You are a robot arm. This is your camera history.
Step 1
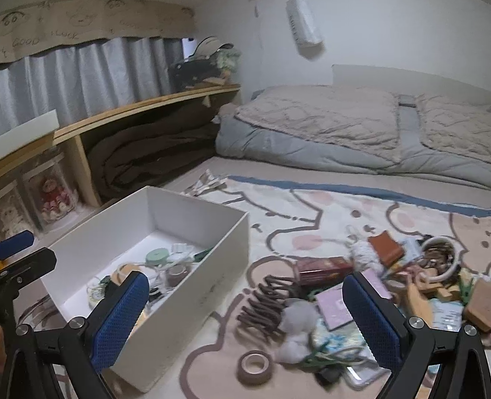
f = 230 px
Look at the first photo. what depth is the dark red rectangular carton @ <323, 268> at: 32.8 cm.
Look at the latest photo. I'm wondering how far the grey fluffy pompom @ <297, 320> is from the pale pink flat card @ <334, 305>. 6.2 cm.
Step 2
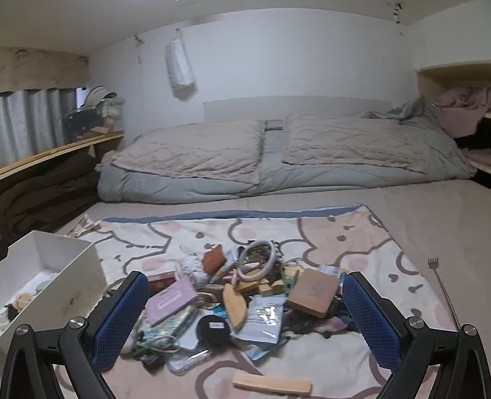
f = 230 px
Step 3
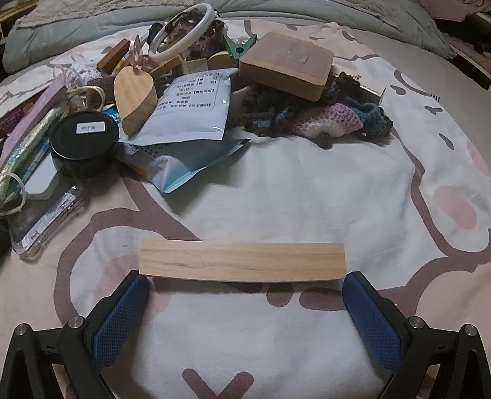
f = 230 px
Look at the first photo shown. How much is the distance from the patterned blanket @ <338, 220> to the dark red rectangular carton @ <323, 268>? 19.6 cm.
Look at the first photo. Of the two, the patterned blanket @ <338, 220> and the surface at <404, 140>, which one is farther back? The surface at <404, 140>.
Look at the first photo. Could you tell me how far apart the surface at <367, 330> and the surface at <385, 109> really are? 100.2 cm.
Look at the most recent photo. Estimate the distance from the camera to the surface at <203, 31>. 16.2 cm.
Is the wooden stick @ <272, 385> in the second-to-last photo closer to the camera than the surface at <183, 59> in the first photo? Yes.
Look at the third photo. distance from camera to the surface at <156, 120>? 12.7 cm.
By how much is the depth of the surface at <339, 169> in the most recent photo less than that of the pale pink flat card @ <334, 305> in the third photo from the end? 13.2 cm.
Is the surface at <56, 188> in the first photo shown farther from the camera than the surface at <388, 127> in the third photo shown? Yes.
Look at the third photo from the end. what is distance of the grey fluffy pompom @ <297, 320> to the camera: 24.9 cm.
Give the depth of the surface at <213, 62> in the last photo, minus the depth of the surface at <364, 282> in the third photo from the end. 8.1 cm.
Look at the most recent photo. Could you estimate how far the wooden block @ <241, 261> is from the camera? 9.2 cm.
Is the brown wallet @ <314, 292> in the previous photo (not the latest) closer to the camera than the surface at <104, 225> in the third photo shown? No.
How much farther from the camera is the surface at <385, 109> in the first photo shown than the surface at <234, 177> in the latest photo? 65.7 cm.
